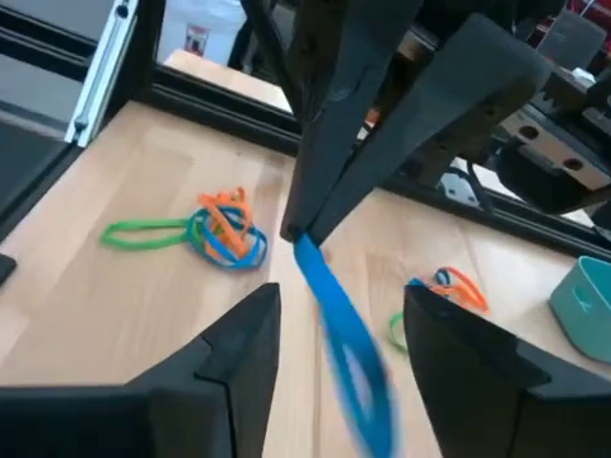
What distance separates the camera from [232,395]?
63 millimetres

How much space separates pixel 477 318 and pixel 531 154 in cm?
10.6

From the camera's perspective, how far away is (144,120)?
0.43 meters

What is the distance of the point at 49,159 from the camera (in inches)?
13.39

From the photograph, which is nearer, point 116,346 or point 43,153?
point 116,346

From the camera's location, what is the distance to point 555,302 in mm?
455

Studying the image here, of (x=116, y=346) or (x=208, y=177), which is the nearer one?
(x=116, y=346)

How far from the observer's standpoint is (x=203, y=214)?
344 mm

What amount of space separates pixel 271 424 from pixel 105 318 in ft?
0.41

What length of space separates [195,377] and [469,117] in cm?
11.5

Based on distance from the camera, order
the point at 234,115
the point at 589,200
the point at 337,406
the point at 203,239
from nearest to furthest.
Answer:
the point at 589,200 → the point at 337,406 → the point at 203,239 → the point at 234,115

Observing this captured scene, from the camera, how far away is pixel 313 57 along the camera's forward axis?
5.43 inches

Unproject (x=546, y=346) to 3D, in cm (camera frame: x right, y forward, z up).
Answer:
(24.2, 41.3, -11.8)

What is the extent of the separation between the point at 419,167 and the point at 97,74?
1.165 feet

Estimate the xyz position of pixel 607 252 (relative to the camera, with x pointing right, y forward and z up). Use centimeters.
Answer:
(44.1, 60.2, -3.4)

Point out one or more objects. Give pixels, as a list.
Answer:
- blue rubber band (339, 323)

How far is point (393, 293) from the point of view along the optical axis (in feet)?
1.26

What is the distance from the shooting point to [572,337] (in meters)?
0.43
